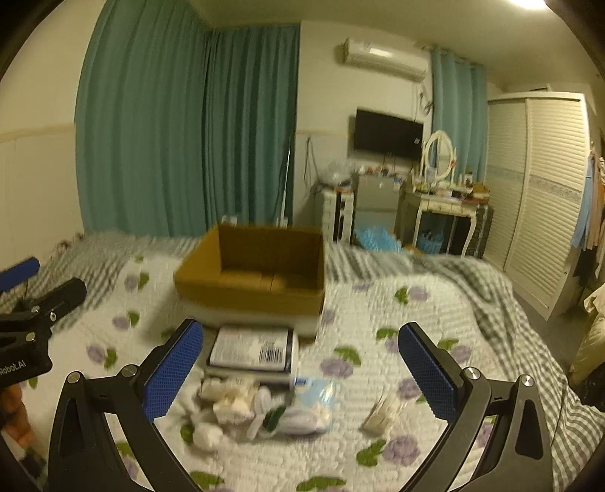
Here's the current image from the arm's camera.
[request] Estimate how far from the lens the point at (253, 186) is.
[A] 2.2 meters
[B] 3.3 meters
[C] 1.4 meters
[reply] [A] 2.2 meters
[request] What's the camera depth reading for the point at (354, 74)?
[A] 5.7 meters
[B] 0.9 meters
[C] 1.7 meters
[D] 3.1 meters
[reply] [C] 1.7 meters
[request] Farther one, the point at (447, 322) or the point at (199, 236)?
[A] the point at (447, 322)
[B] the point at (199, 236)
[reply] [B] the point at (199, 236)
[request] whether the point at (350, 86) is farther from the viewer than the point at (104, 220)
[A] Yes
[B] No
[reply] [A] Yes
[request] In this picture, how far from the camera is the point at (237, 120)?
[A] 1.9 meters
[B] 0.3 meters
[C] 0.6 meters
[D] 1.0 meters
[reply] [A] 1.9 meters
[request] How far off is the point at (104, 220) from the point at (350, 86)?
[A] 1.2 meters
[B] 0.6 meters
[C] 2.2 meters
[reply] [C] 2.2 meters
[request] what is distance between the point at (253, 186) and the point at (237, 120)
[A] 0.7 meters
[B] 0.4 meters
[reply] [A] 0.7 meters
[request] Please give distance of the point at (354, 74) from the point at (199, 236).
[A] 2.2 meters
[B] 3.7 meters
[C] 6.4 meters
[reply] [A] 2.2 meters
